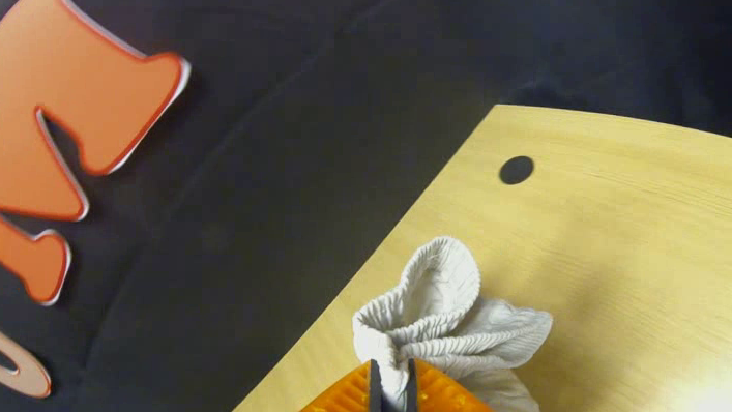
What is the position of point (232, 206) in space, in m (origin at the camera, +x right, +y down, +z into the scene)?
(-0.146, -0.001, 0.340)

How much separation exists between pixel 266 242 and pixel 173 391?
1.116 feet

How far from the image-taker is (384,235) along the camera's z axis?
0.533 meters

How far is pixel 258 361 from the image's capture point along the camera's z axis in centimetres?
47.3

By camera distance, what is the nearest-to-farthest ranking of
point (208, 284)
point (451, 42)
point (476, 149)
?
point (208, 284), point (451, 42), point (476, 149)

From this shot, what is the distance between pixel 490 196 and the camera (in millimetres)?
460

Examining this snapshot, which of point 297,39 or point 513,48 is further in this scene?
point 513,48

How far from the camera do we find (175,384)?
0.384 meters

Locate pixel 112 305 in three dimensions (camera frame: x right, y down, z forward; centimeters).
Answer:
(-30.6, 12.8, 29.2)

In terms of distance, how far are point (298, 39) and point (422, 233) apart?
0.353 meters

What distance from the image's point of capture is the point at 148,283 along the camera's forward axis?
31.3cm

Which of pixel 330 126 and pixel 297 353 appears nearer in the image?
pixel 330 126

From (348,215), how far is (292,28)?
0.281m

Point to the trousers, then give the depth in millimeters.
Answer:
[450,322], 153 millimeters

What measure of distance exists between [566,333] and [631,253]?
0.118 meters

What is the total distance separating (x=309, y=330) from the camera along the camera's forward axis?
1.683ft

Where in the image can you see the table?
(705,255)

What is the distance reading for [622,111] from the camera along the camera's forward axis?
1.742 ft

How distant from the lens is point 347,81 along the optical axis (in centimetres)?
35.8
